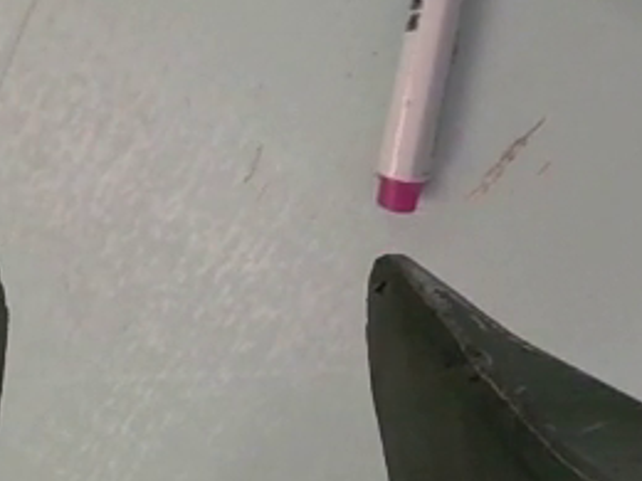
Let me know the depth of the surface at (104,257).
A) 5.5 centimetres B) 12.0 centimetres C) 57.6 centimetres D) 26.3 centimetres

D) 26.3 centimetres

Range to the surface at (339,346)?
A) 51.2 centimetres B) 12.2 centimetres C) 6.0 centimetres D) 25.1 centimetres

D) 25.1 centimetres

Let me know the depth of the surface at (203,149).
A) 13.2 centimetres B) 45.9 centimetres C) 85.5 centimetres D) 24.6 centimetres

D) 24.6 centimetres

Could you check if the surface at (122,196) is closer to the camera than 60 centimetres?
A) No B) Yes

B) Yes

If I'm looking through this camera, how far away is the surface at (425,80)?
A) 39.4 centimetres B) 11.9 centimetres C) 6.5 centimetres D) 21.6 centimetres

D) 21.6 centimetres

